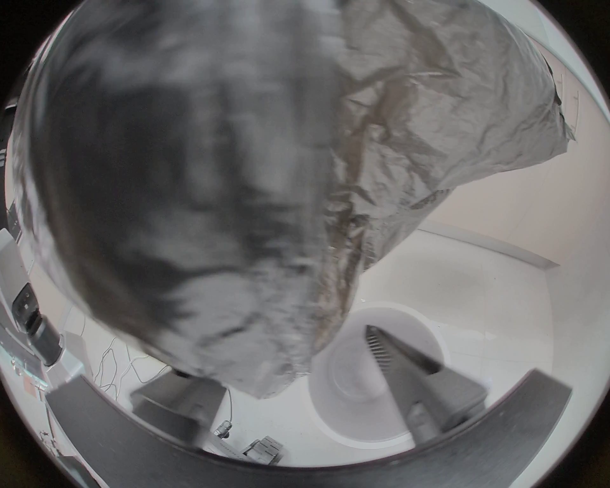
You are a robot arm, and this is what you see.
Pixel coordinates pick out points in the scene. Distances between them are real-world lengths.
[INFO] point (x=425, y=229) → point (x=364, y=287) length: 37.8 cm
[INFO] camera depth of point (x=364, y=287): 51.9 cm
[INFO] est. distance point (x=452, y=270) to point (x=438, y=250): 9.7 cm
